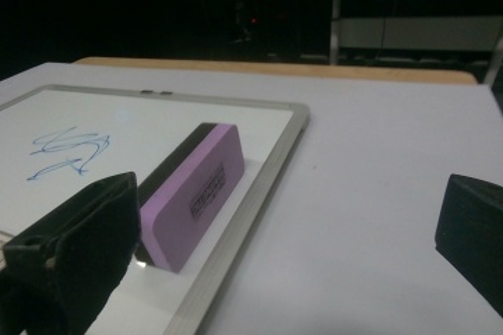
(1) Making a collage where they overlap and the real depth order is kept, which of the eraser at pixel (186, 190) or the blue scribble goes behind?
[a] the blue scribble
[b] the eraser
Solution: a
(2) With one ping from a sonar on the camera, would it pick up the echo off the eraser after the one off the blue scribble?
[a] no
[b] yes
Solution: a
(3) In a pixel editor, which arrow, right or left, would you hold to drag a marker placed on the eraser over to the blue scribble?
[a] right
[b] left
Solution: b
(4) Which edge of the image, right or left, should be trimmed inward to remove the blue scribble while keeping the eraser?
[a] right
[b] left
Solution: b
